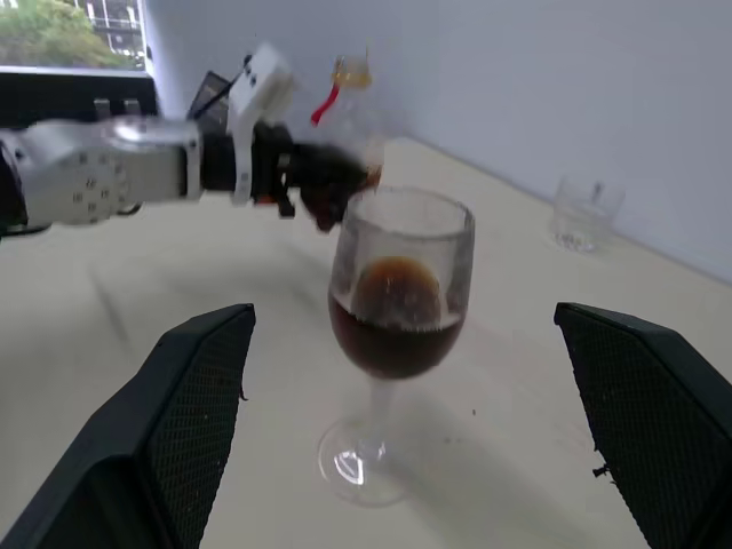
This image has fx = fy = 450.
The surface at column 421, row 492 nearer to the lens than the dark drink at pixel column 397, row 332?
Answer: No
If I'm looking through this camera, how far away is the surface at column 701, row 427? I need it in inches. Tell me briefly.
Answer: 2.4 inches or so.
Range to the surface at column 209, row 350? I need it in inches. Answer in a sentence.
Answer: I'd say 3.1 inches.
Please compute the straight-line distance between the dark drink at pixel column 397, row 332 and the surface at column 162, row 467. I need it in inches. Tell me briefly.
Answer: Roughly 5.6 inches.
